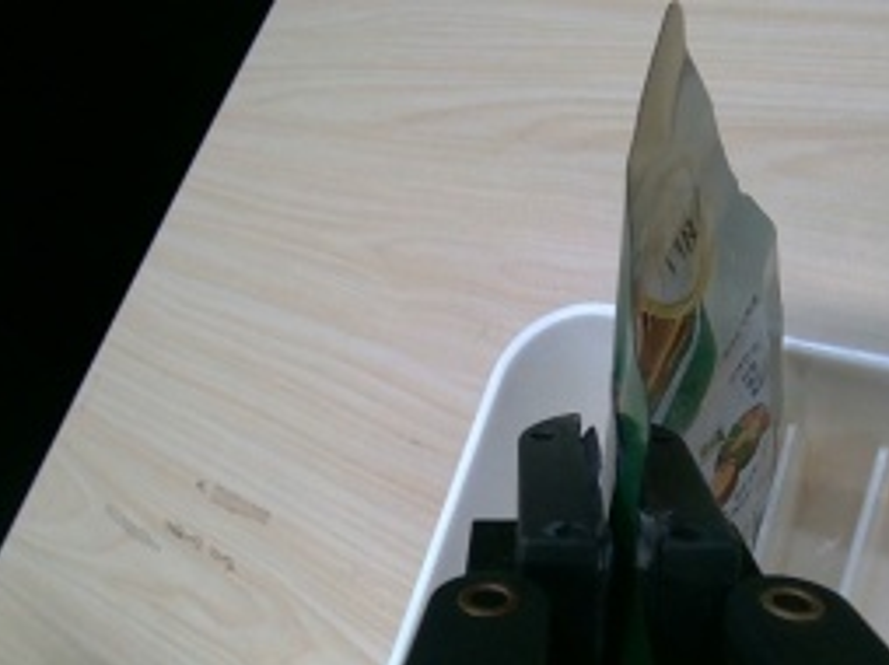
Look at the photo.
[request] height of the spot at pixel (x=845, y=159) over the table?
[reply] roughly 0.000m
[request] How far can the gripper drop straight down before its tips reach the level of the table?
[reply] roughly 0.147m
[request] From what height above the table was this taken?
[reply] roughly 0.250m
